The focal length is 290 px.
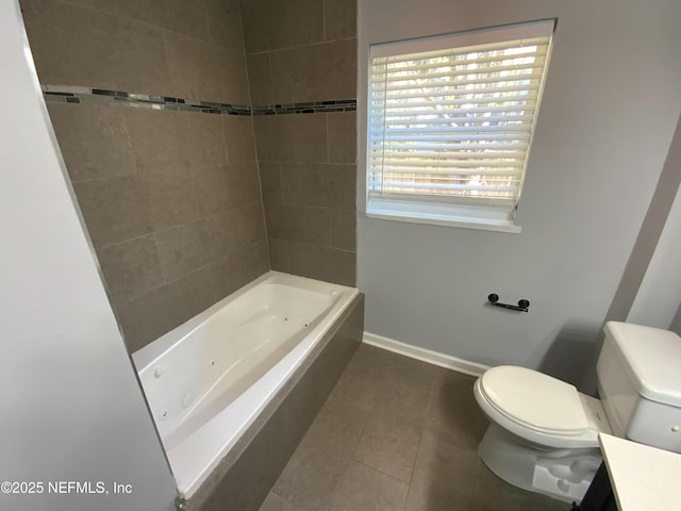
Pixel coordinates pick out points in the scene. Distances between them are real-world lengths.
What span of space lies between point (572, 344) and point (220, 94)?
2.41 metres

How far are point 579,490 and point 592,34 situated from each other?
6.11ft

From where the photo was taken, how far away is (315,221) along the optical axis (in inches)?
79.7

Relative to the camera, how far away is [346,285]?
2107 millimetres

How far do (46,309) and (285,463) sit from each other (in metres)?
1.27

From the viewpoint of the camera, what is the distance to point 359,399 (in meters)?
1.72

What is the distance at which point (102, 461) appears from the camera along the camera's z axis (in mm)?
631

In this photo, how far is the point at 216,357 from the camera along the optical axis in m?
1.80

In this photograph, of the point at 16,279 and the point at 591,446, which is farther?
the point at 591,446

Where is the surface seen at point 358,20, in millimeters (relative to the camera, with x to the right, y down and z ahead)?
(91, -1209, 1521)

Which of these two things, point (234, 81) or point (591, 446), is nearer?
point (591, 446)

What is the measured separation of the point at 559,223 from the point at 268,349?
1.86 meters

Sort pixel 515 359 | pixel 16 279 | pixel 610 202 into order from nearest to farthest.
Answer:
pixel 16 279
pixel 610 202
pixel 515 359

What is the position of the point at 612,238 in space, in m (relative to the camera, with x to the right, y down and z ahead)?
(1.25, -0.08, 1.36)

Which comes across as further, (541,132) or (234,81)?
(234,81)

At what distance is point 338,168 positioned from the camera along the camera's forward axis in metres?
1.82

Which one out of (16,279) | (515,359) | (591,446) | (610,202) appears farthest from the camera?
(515,359)

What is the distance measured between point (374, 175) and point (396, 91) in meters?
0.46

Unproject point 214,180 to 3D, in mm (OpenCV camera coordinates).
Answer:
(-753, -448, 1762)

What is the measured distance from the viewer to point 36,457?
52cm

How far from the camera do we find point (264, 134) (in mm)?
1958

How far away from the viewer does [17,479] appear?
0.50 metres

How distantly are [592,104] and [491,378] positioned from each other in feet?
4.10
